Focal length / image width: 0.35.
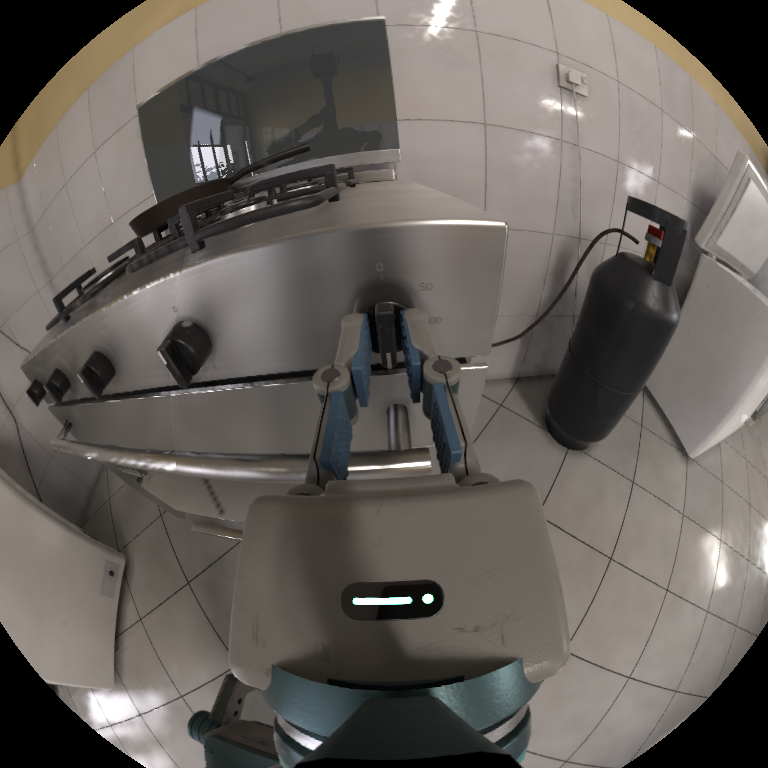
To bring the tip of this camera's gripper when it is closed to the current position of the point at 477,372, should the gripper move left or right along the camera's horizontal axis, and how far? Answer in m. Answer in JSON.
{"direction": "right", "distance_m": 0.068}

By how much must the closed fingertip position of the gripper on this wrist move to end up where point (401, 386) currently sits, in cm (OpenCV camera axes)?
(1.2, 2.1, 6.6)

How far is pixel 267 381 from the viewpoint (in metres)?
0.20

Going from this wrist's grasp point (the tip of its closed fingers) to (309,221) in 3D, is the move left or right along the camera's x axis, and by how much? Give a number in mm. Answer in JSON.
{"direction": "left", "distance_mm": 50}

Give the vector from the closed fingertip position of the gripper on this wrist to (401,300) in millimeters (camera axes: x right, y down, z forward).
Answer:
(8, -25, 4)

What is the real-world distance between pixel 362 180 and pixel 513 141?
0.45 metres

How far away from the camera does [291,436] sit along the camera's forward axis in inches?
9.62

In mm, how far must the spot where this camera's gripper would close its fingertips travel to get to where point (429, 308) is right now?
47

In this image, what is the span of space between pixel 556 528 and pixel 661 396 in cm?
89.8

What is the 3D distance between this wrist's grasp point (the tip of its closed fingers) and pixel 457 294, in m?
0.06

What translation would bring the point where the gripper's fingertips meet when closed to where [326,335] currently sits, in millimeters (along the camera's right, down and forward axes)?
(-39, -13, 39)

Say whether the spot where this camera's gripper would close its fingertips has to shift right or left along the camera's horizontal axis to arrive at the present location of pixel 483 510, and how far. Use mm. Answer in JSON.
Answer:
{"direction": "right", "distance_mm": 20}

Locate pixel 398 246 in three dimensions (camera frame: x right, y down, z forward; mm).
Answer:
(8, -74, 134)

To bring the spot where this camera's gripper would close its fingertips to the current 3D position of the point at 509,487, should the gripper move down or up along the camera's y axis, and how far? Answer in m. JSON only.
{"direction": "down", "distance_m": 0.042}

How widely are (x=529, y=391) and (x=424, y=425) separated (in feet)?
3.29

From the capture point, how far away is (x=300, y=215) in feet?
0.61

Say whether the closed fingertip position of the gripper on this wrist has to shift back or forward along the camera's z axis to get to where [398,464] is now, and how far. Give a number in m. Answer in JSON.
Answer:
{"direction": "forward", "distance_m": 0.039}

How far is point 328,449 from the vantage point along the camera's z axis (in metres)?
0.08

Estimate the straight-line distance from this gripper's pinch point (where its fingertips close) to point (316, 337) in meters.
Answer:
0.06

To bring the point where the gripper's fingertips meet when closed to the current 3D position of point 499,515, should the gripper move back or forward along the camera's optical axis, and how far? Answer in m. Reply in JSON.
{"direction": "back", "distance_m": 0.086}
